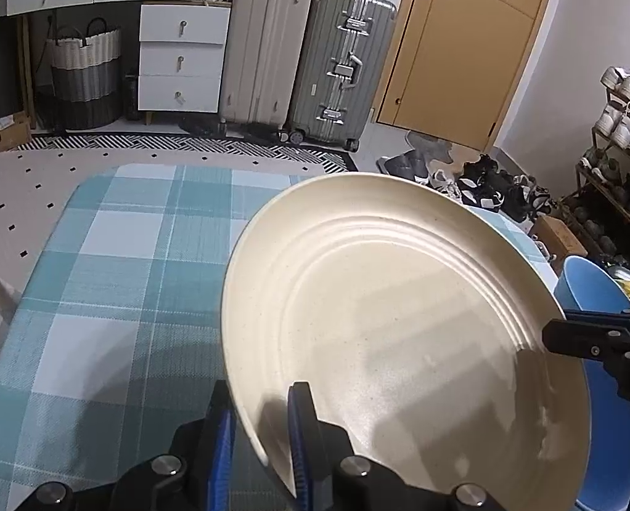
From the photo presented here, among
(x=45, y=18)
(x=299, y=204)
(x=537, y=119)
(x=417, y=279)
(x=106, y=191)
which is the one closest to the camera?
(x=299, y=204)

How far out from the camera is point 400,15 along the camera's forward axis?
2.00 metres

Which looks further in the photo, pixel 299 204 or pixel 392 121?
pixel 392 121

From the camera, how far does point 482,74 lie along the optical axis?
7.719 ft

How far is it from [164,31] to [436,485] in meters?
1.80

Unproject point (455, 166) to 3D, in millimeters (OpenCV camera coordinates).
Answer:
(945, -602, 2344)

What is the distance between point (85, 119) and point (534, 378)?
196.5cm

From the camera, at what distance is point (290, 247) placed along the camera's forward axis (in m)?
0.17

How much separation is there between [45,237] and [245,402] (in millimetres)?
1235

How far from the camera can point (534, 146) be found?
2413 millimetres

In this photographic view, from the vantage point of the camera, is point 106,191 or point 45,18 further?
point 45,18

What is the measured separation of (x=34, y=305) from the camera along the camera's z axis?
28.1 cm

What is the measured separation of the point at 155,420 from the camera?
0.24 m

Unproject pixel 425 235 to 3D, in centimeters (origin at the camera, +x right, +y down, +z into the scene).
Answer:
(6.7, -1.3, 22.2)

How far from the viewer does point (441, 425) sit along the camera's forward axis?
0.16 m

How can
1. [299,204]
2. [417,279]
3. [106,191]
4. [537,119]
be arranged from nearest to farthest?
[299,204] < [417,279] < [106,191] < [537,119]

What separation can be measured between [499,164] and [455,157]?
1.809ft

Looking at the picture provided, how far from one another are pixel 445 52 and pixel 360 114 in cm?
105.6

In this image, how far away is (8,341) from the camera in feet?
0.80

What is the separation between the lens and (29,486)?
0.552ft

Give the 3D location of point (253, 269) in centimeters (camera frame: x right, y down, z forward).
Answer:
(-2.5, 0.5, 15.0)

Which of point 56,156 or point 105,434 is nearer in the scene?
point 105,434

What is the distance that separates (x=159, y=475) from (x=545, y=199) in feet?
8.21
